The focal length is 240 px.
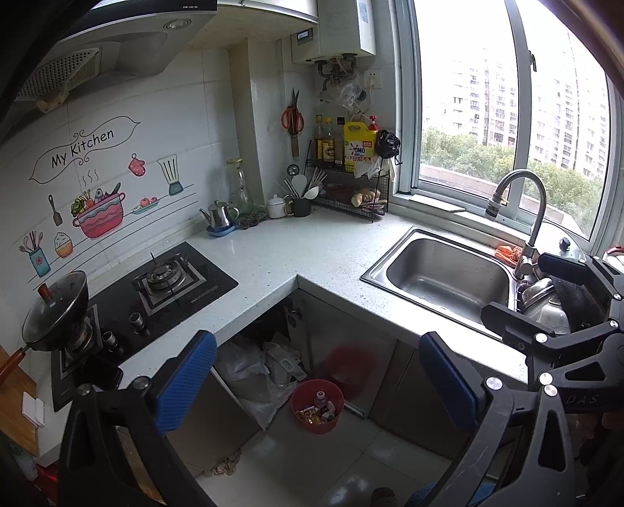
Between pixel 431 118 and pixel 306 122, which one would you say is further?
pixel 306 122

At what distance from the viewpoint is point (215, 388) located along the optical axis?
625mm

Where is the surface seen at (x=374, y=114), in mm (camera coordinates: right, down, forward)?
(239, -593, 806)

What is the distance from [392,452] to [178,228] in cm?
139.3

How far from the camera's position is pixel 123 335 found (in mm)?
465

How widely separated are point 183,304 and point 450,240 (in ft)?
3.008

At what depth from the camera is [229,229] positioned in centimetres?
90.7

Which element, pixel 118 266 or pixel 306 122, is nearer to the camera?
pixel 118 266

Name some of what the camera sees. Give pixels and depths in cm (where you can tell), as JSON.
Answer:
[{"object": "yellow jug", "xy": [360, 146], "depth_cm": 86.1}, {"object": "tall glass jug", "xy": [239, 187]}, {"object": "black pan", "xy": [55, 308]}, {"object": "red bin", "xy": [318, 406], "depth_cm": 98.8}, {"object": "stove", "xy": [144, 296], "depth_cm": 59.3}, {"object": "white worktop", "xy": [296, 250], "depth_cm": 78.3}]

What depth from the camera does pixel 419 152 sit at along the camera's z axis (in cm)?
86.7

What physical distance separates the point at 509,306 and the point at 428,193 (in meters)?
0.605

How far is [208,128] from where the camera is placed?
0.812 meters

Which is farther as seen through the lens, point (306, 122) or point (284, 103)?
point (306, 122)

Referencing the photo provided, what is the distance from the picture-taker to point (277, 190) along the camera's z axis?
1.036 metres

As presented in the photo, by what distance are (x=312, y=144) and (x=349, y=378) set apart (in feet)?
3.364

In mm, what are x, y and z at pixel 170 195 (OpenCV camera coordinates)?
(-580, -264, 801)

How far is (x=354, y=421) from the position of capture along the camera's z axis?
0.974 m

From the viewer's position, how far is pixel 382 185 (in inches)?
38.03
